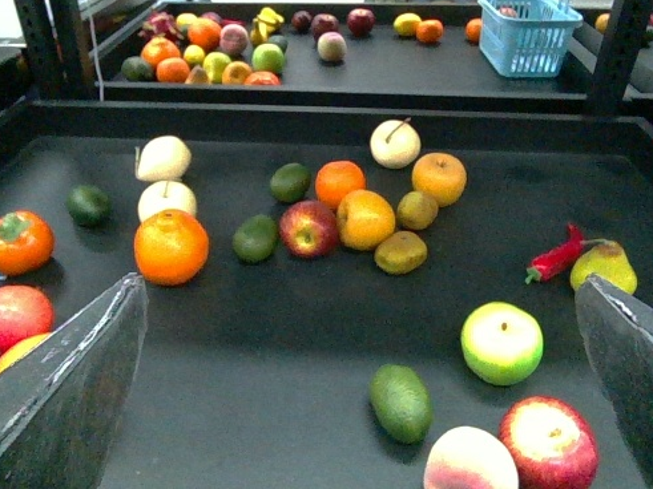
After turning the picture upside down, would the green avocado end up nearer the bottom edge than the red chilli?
No

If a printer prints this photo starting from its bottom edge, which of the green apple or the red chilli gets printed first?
The green apple

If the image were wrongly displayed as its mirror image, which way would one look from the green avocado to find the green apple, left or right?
Left

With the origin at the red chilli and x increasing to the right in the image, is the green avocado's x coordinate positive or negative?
Negative

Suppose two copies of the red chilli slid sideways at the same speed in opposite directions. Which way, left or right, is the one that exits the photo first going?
Right

